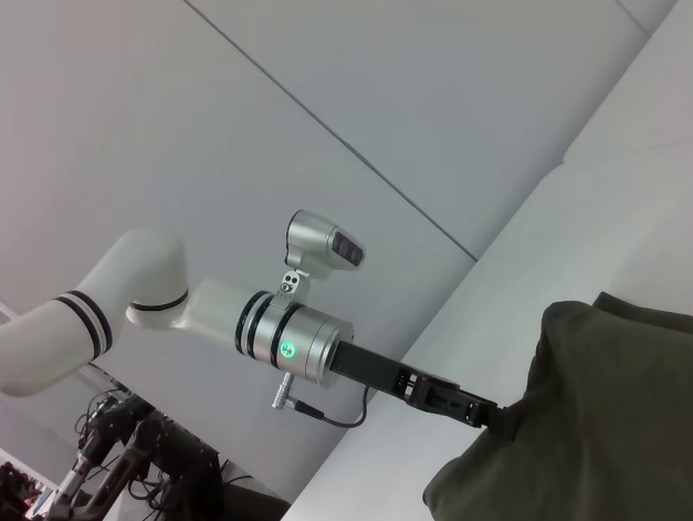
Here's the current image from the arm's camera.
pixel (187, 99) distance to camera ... 31.7 in
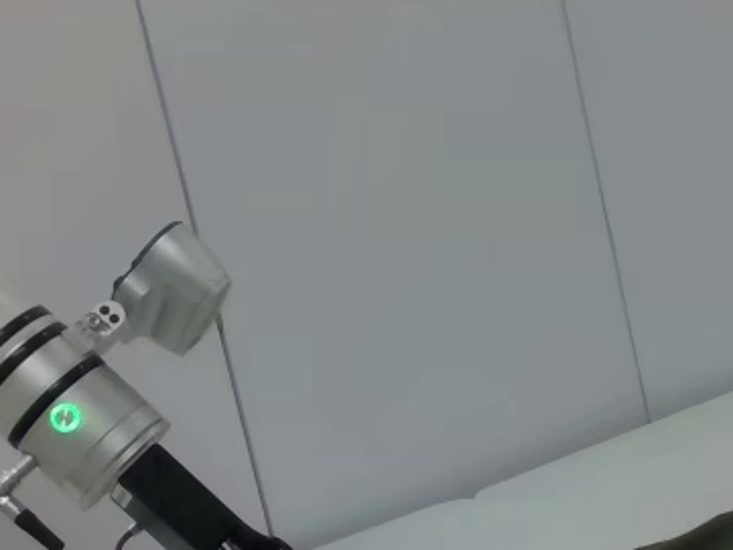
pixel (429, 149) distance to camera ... 40.6 in
